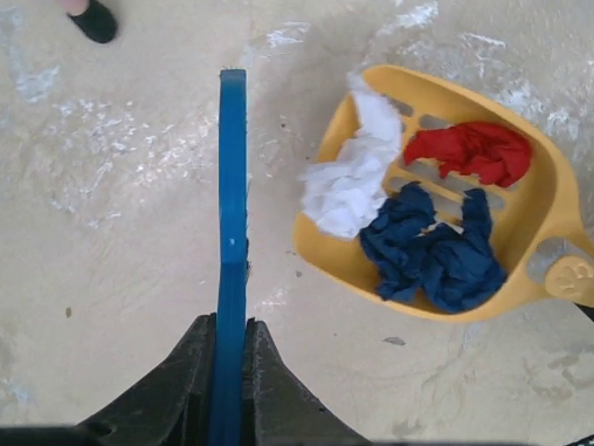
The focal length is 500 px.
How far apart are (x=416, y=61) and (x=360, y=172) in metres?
0.106

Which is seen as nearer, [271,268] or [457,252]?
[457,252]

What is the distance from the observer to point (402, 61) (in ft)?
0.950

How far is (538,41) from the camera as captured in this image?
0.928 ft

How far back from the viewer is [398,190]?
250 mm

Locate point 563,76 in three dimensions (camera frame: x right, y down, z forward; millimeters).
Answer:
(145, -80, 288)

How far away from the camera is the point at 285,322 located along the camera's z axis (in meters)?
0.350

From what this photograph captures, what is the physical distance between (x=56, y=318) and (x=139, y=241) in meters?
0.097

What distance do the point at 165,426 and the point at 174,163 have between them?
0.863 feet

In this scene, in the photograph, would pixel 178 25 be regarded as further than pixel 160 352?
No

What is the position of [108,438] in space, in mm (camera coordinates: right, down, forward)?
(-25, 28, 62)

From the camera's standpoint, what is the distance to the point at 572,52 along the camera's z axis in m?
0.283

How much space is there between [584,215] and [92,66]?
30.9 centimetres

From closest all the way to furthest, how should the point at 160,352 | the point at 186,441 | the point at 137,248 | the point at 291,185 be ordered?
the point at 186,441 < the point at 291,185 < the point at 137,248 < the point at 160,352

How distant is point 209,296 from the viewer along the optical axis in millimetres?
347

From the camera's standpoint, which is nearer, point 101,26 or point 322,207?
point 322,207

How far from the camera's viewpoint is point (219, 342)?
11.7cm

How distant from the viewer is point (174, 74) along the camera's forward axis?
298 millimetres

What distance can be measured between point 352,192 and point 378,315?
14.8cm

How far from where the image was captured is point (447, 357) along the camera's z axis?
1.154 feet

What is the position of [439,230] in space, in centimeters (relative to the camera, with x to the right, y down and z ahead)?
(6.7, 0.4, 24.4)

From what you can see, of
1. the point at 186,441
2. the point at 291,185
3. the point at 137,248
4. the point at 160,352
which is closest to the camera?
the point at 186,441

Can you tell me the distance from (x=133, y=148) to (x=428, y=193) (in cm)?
18.3
